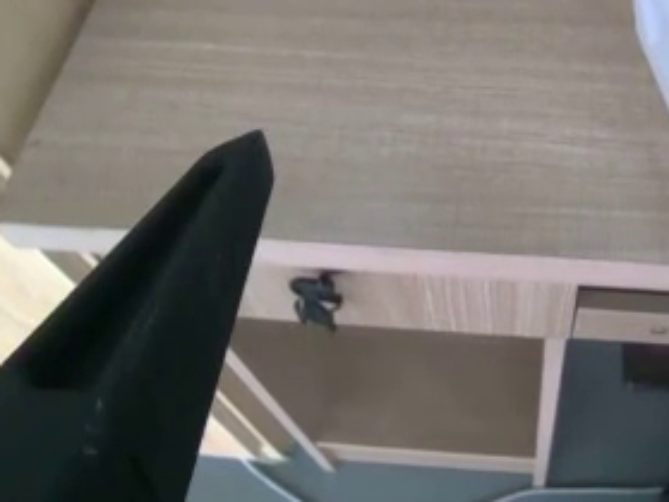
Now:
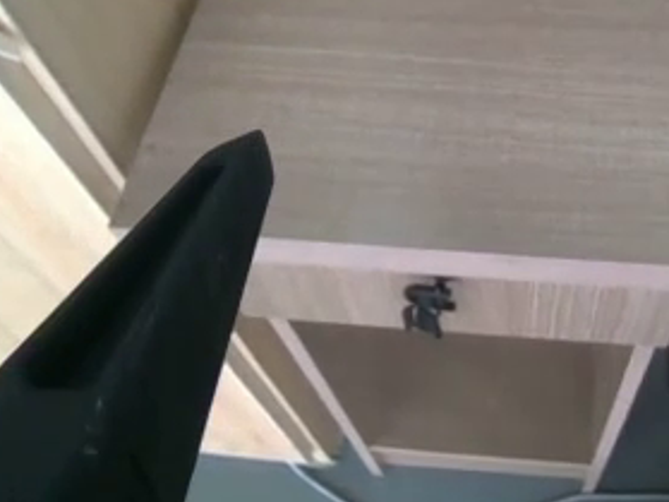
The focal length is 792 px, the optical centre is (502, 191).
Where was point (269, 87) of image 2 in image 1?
[158, 82]
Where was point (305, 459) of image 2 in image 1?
[255, 456]
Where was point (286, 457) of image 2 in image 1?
[236, 453]
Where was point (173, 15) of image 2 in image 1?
[70, 12]
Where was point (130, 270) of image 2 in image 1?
on the gripper
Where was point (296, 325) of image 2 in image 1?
hidden
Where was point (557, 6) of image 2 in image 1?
out of view
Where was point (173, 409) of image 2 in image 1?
on the gripper
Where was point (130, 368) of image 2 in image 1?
on the gripper
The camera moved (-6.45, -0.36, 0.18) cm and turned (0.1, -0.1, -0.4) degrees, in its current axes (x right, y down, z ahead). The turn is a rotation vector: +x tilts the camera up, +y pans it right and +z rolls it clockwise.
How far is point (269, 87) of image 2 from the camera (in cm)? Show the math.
In image 1: (158, 82)
Lens distortion: small
With the camera's turn undone = (158, 82) rotated by (-0.1, 0.1, 0.4) degrees = (160, 81)
Shift in x = 160 - 269 = -109 px
Pixels from centre = 160 - 502 = -342 px
Depth = (focal length × move right - pixels from centre × move ahead) / shift = (792 × (-6.45) - (-342) × 0.18) / (-109) = (-5108.4 - (-61.56)) / (-109) = -5046.84 / (-109) = 46.3 cm
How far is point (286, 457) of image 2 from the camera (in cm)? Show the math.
In image 1: (236, 453)
Lens distortion: small
With the camera's turn undone = (236, 453) rotated by (-0.1, 0.1, 0.4) degrees = (236, 453)
Shift in x = 236 - 286 = -50 px
Pixels from centre = 236 - 502 = -266 px
Depth = (focal length × move right - pixels from centre × move ahead) / shift = (792 × (-6.45) - (-266) × 0.18) / (-50) = (-5108.4 - (-47.88)) / (-50) = -5060.52 / (-50) = 101.2 cm
